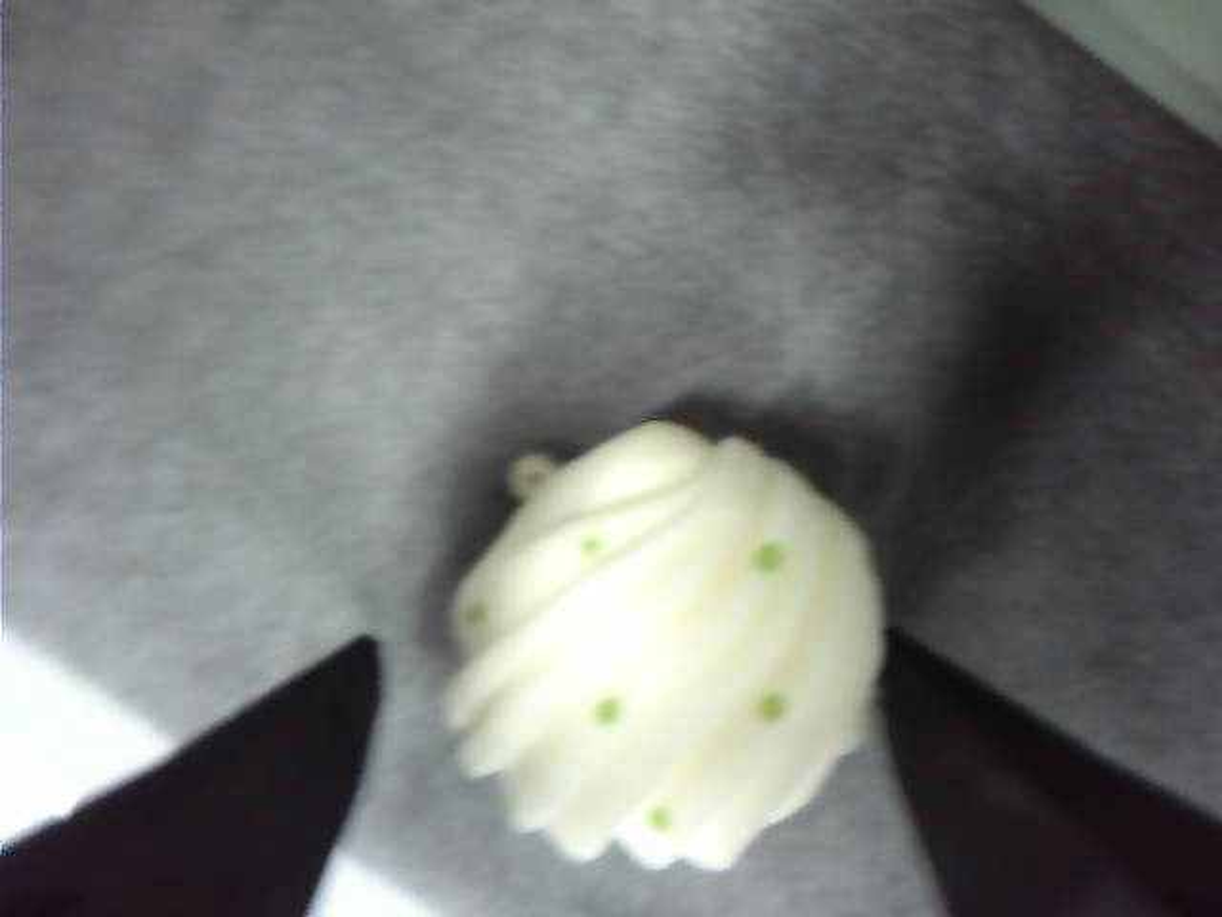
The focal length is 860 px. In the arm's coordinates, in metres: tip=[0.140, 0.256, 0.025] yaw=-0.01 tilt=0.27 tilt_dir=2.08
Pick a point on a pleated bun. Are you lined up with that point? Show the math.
Pleated bun: pixel (669, 640)
Going straight down, the gripper lands at: (633, 662)
Offset right in the picture ≈ 0.007 m
Offset up in the picture ≈ 0.012 m
Picture right, in the arm's axes = (cos(yaw), sin(yaw)) = (cos(-0.01), sin(-0.01)) = (1.000, -0.010)
Picture up, in the arm's axes = (-sin(yaw), cos(yaw)) = (0.010, 1.000)
Move = offset right × picture right + offset up × picture up = 0.007 × (1.000, -0.010) + 0.012 × (0.010, 1.000) = (0.007, 0.012) m
Target = tip + move = (0.140, 0.256) + (0.007, 0.012) = (0.147, 0.268) m
Distance to move = √(0.007² + 0.012²) = 0.014 m
Lined up (within 0.02 m)? 0.014 < 0.02, so yes
